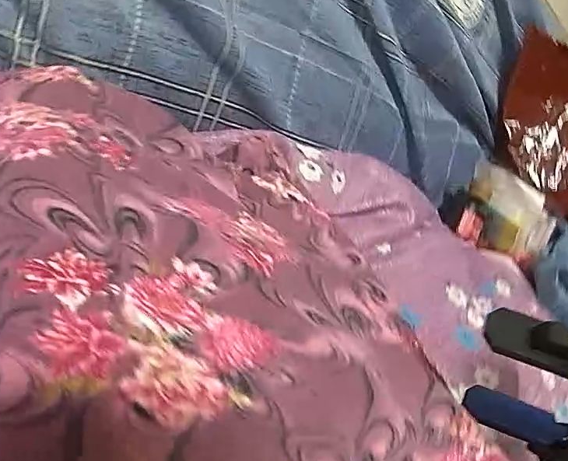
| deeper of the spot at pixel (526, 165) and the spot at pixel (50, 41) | the spot at pixel (526, 165) |
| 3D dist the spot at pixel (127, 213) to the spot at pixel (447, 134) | 0.518 m |
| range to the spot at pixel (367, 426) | 0.147 m |
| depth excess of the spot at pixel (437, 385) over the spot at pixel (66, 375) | 0.098 m |
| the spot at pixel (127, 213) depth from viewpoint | 0.155 m |
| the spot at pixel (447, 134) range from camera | 0.584 m |
